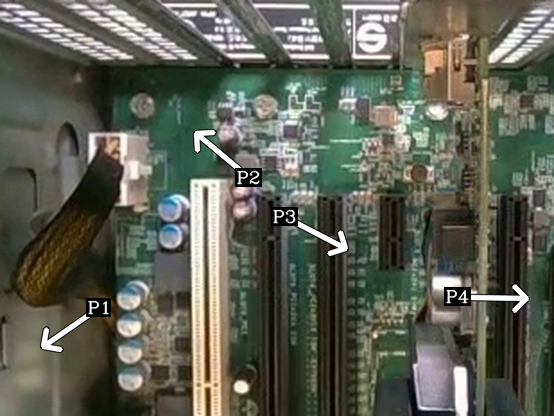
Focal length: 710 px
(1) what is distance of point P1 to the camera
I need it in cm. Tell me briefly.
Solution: Estimated at 22.2 cm.
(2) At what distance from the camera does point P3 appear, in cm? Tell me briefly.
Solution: 23.8 cm from the camera.
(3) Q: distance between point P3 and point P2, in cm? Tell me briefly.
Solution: approx 6.4 cm
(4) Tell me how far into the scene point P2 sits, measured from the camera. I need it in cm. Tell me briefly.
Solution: It's about 24.9 cm away.
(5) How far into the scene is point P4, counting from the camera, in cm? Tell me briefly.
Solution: Approximately 22.6 cm.
